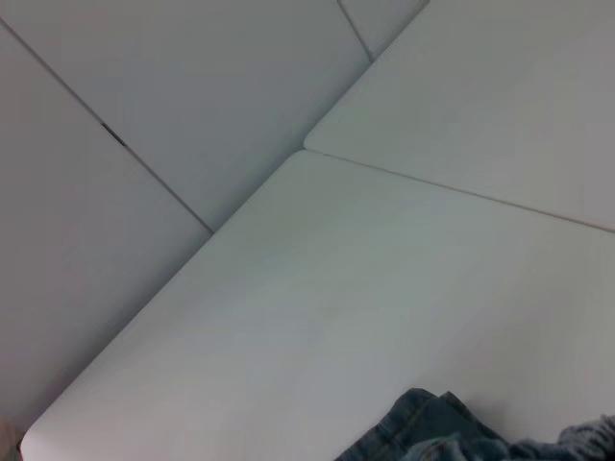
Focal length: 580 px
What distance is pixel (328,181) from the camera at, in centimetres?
Close to 80.7 cm.
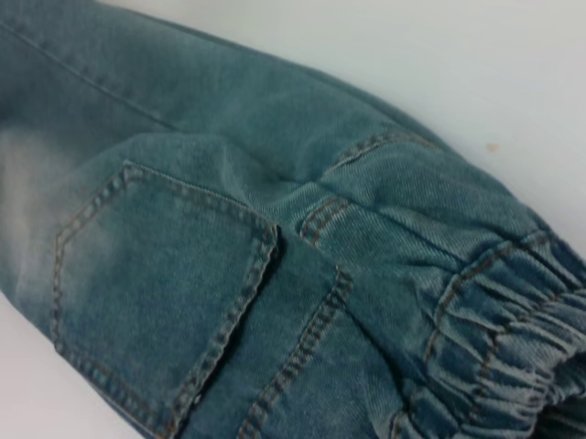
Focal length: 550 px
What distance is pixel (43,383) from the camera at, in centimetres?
Close to 30.5 cm.
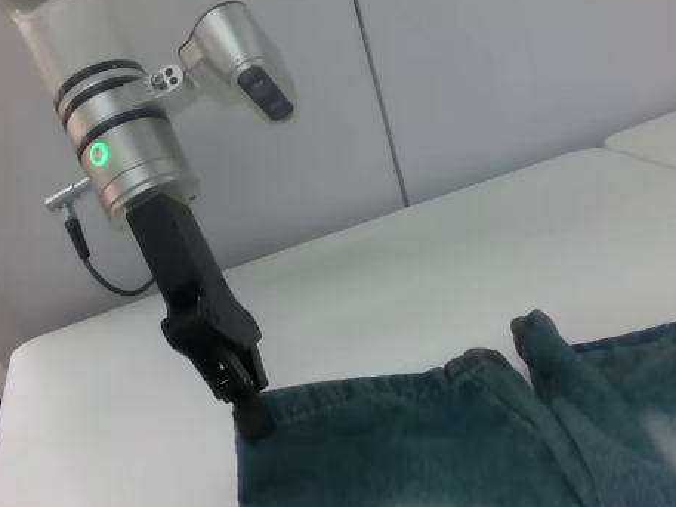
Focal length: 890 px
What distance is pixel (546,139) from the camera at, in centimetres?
Close to 90.5 cm.
